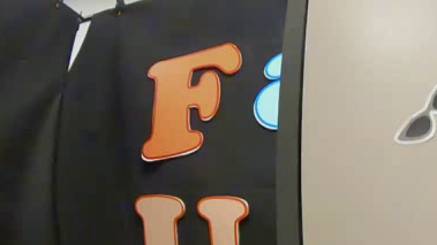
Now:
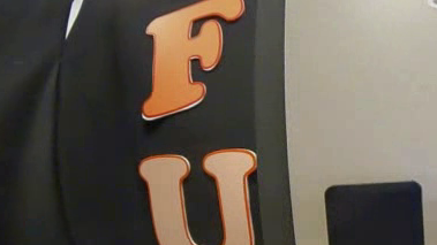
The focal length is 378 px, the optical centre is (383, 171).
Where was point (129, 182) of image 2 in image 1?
[125, 216]
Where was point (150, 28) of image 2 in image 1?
[152, 71]
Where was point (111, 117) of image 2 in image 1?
[110, 153]
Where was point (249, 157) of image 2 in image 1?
[241, 205]
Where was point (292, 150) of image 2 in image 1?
[304, 234]
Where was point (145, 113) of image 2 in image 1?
[145, 154]
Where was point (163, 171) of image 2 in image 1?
[158, 210]
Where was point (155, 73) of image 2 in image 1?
[155, 116]
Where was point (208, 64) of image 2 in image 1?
[205, 115]
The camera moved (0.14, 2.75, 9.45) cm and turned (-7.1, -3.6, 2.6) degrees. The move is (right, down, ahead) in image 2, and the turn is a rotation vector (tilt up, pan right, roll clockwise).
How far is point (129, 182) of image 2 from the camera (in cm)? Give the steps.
Match in image 1: (125, 216)
Lens distortion: too large to triangulate
Depth ≈ 74.8 cm
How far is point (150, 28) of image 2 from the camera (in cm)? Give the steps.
Match in image 1: (152, 71)
Lens distortion: too large to triangulate
Depth ≈ 77.7 cm
